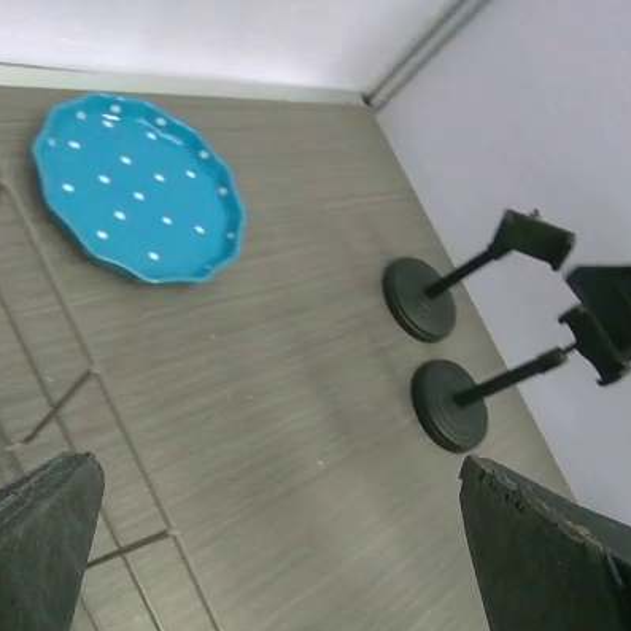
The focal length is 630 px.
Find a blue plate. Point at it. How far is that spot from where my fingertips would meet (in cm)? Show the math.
Where the fingertips would meet: pixel (278, 461), depth ≈ 14.9 cm
Blue plate: pixel (134, 181), depth ≈ 56.4 cm
Forward = object depth - fingertip depth = 56.4 - 14.9 = 41.5 cm
Right of the fingertips ≈ -14.0 cm
Down from the fingertips ≈ -20.2 cm
Straight-line distance = √(forward² + right² + down²) = √(41.5² + (-14.0)² + (-20.2)²) = 48.2 cm
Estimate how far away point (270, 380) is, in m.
0.585
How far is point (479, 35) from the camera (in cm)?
78.9
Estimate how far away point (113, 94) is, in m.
0.571
